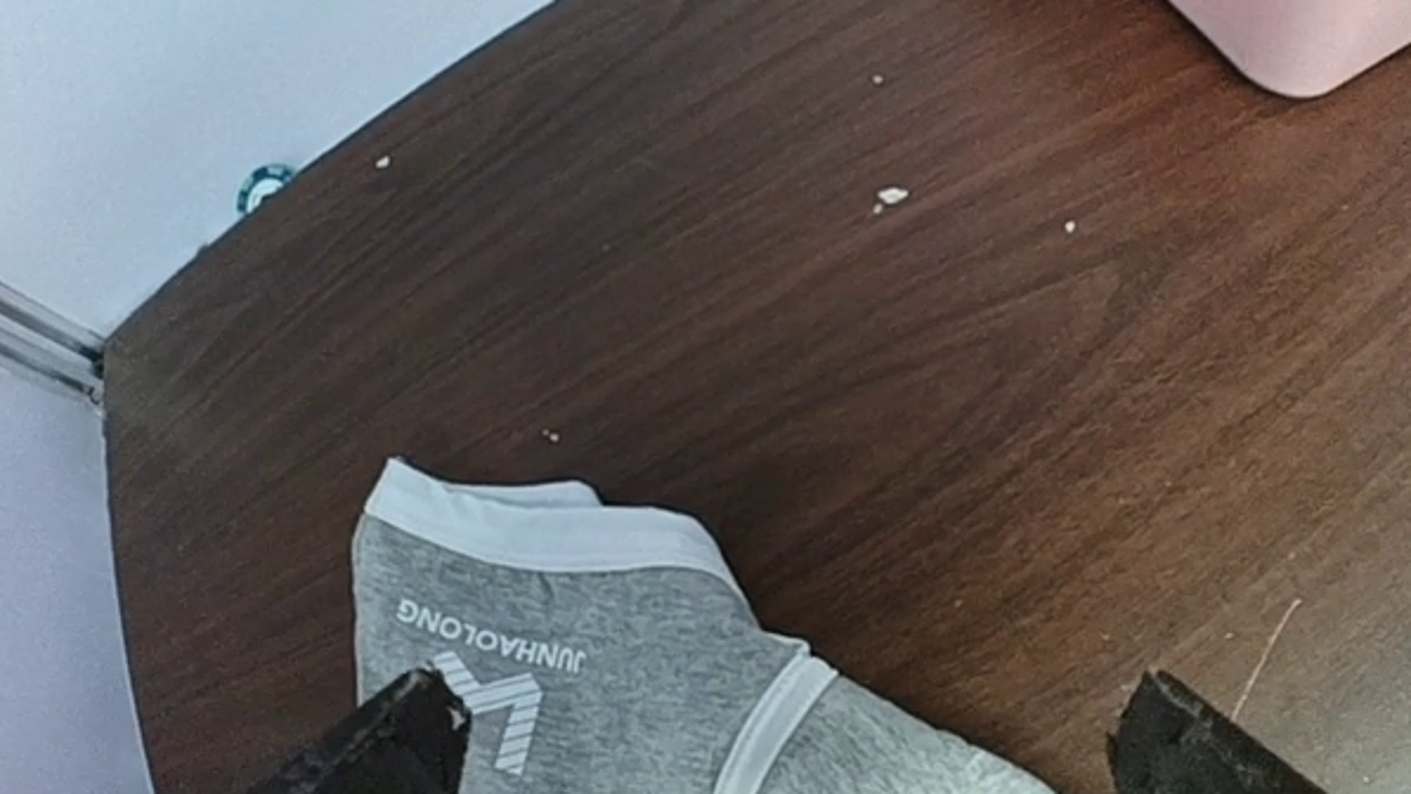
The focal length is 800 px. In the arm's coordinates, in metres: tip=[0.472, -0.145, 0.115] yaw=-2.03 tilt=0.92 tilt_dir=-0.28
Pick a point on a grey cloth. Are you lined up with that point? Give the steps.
Grey cloth: pixel (648, 726)
Going straight down, the gripper lands at: (862, 717)
Gap right in the picture ≈ -0.053 m
Gap up in the picture ≈ -0.003 m
Picture right, in the arm's axes = (cos(yaw), sin(yaw)) = (cos(-2.03), sin(-2.03)) = (-0.443, -0.896)
Picture up, in the arm's axes = (-sin(yaw), cos(yaw)) = (0.896, -0.443)
Move = gap right × picture right + gap up × picture up = -0.053 × (-0.443, -0.896) + (-0.003) × (0.896, -0.443) = (0.021, 0.049) m
New position = tip + move = (0.472, -0.145) + (0.021, 0.049) = (0.493, -0.096) m
Length of the move = √(0.021² + 0.049²) = 0.053 m
Lined up (within 0.02 m)? 0.053 ≥ 0.02, so no
